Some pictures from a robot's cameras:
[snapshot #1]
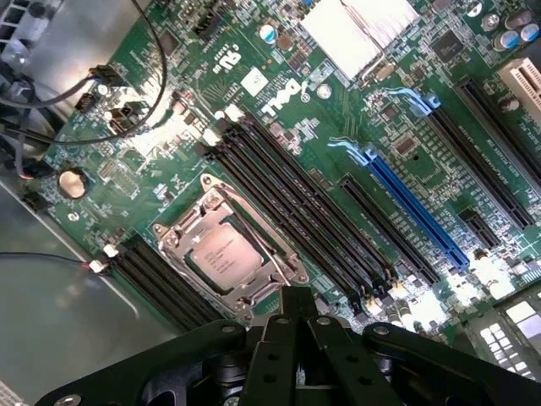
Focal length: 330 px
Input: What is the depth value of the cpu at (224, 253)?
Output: around 235 mm
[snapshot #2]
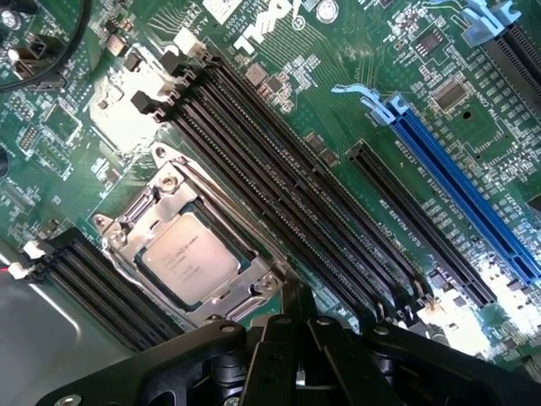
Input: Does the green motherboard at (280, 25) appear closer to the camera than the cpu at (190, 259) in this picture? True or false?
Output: true
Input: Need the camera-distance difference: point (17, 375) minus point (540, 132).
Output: around 41 mm
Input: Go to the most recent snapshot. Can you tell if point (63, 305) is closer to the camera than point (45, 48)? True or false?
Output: false
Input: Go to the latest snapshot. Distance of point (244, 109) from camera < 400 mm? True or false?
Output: true
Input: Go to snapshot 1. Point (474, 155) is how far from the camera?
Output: around 182 mm
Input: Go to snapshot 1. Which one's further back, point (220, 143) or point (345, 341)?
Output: point (220, 143)
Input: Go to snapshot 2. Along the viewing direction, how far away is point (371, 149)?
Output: around 140 mm
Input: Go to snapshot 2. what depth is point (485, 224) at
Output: around 132 mm
